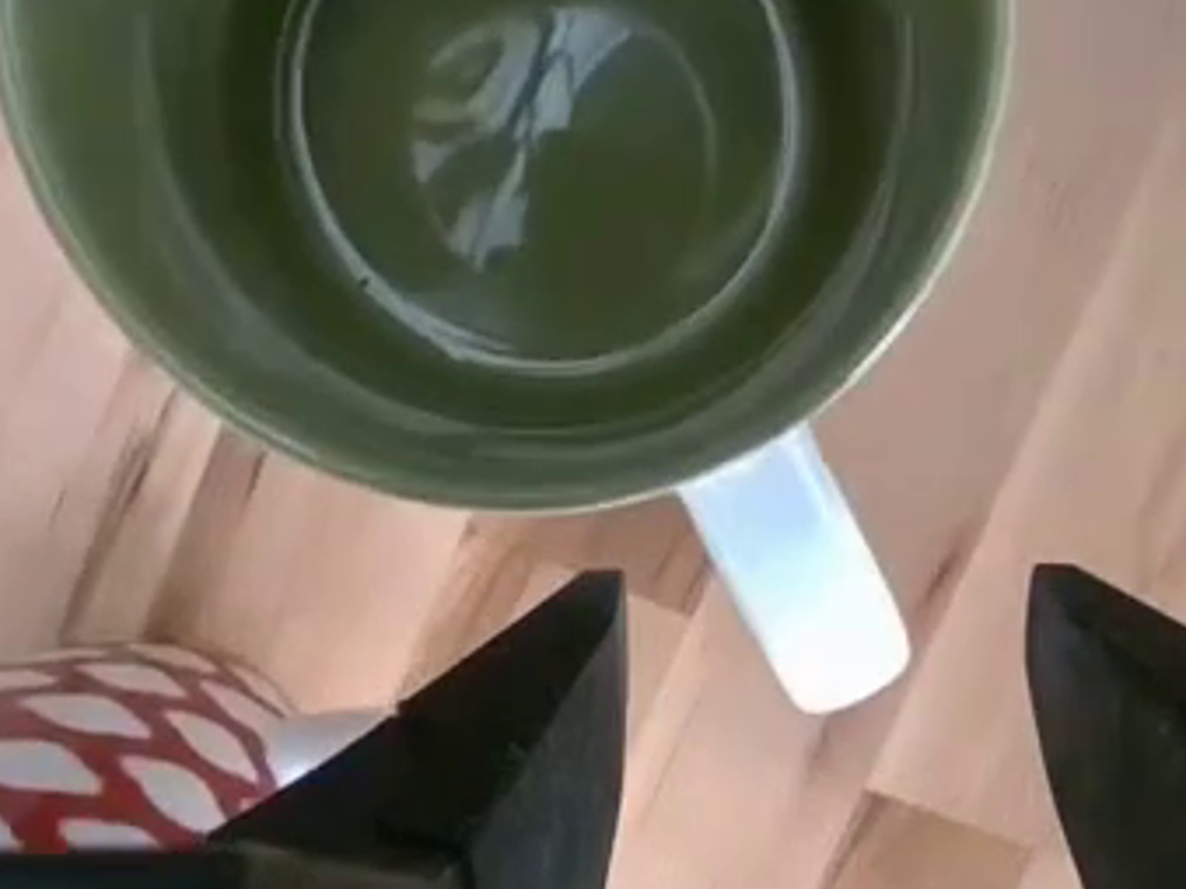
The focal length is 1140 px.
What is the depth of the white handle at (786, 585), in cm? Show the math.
Real size ≈ 1.6 cm
Endpoints: (739, 610), (869, 542)
Apparent size = √((869 − 739)² + (610 − 542)²) = 147 px
Distance from the camera = focal length × real size / apparent size = 1140 × 1.6 / 147 = 12.4 cm
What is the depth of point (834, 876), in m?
0.218
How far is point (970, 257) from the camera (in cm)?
20.5
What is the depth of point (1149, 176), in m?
0.207
